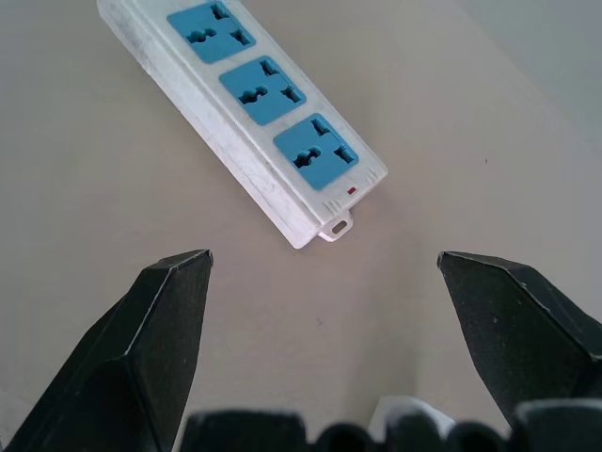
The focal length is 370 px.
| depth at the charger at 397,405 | 174mm. |
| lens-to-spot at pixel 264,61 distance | 191mm. |
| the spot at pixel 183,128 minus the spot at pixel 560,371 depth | 143mm. |
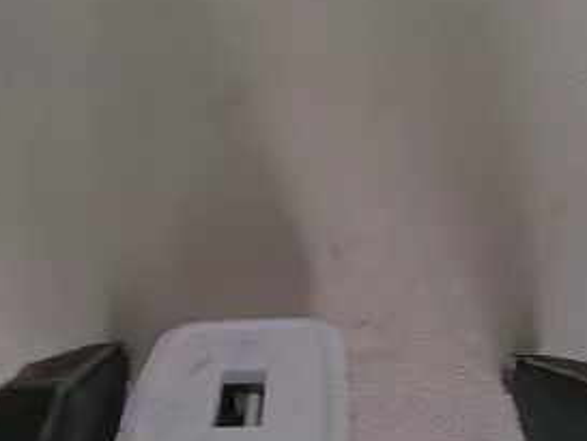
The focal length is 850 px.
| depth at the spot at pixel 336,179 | 99mm. |
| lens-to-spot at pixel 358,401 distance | 107mm. |
